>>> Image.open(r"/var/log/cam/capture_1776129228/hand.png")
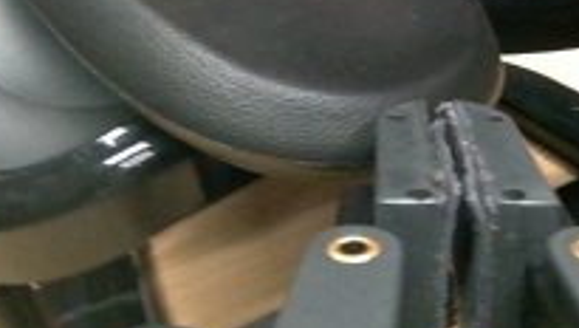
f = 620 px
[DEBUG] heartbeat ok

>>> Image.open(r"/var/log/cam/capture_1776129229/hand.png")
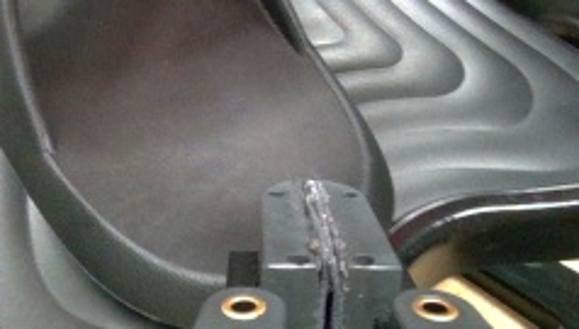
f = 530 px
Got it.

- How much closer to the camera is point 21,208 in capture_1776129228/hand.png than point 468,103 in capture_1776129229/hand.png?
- 0.088 m.
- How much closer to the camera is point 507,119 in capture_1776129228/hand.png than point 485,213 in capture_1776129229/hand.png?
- 0.065 m.
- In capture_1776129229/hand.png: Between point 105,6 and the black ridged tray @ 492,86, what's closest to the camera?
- Point 105,6.
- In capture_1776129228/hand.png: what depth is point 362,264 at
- 0.067 m.
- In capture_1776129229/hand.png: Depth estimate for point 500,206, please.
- 0.166 m.
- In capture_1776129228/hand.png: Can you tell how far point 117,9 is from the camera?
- 0.121 m.
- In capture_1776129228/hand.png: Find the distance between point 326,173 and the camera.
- 0.116 m.
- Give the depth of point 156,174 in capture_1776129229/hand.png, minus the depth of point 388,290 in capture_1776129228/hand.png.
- 0.080 m.
